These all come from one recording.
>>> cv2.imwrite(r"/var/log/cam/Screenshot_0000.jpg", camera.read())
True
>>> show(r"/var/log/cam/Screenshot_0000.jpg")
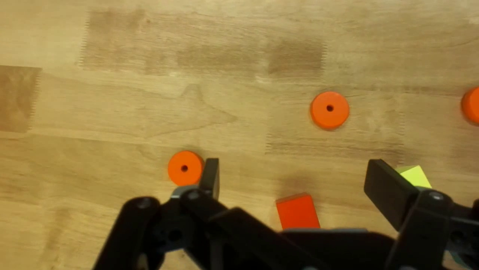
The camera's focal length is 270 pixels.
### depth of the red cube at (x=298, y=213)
246 millimetres.

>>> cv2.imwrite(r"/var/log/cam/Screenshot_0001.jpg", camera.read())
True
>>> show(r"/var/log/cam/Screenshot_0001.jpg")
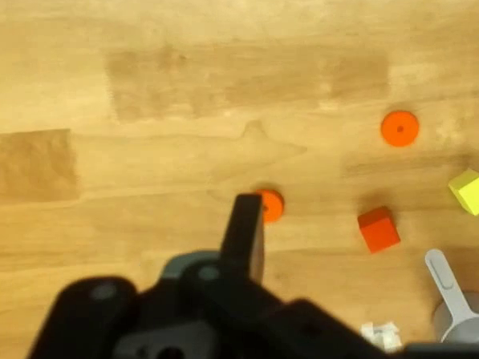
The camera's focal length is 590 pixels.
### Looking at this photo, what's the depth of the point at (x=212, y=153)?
597 millimetres.

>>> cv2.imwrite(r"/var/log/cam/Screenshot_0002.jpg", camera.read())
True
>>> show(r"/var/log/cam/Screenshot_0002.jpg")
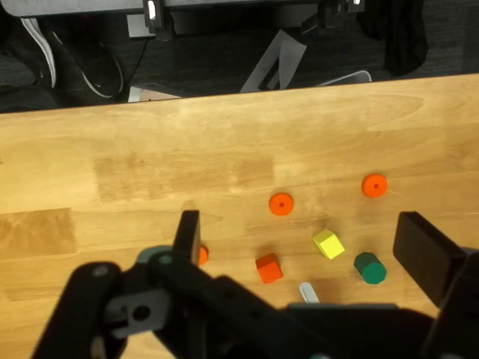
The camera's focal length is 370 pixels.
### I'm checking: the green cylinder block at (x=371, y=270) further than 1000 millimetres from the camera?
No.

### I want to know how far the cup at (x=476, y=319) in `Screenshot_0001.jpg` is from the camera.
617 millimetres.

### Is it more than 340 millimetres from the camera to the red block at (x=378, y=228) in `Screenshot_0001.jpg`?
Yes.

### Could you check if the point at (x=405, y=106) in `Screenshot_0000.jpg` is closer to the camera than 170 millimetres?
No.

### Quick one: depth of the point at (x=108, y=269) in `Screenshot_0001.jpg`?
656 millimetres.

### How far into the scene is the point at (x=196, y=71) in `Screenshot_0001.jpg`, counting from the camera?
567 millimetres.

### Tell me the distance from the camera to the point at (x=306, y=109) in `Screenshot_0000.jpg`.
285 millimetres.

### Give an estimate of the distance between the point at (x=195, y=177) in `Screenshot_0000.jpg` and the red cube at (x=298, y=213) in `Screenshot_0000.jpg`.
105 millimetres.

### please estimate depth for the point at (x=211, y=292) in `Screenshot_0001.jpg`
111 millimetres.

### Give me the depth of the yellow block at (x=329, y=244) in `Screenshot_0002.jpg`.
569 millimetres.

